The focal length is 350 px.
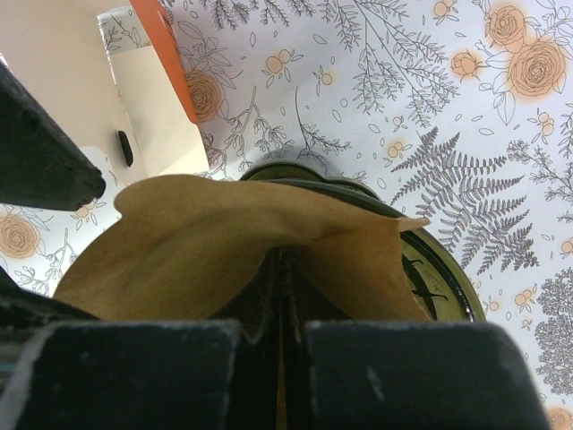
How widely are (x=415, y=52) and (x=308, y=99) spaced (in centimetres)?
8.9

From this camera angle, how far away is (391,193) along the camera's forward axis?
29.3cm

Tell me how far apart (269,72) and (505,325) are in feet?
1.008

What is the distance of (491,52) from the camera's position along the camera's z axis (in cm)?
26.7

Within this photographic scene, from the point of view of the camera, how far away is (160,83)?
273 mm

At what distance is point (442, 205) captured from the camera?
11.63 inches

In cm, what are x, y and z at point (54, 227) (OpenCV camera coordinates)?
(-20.0, 1.0, 30.1)

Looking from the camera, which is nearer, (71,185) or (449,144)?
(71,185)

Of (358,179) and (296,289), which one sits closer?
(296,289)

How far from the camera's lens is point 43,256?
1.009 ft

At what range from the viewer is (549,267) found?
30.8cm

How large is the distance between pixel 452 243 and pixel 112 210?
29.4 centimetres

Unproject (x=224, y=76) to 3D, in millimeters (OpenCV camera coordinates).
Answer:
(-47, -109, 272)

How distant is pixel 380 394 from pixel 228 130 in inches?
10.67

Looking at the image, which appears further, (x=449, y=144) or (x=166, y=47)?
(x=449, y=144)

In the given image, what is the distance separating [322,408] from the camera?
0.030m

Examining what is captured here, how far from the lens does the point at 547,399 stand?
34.0cm
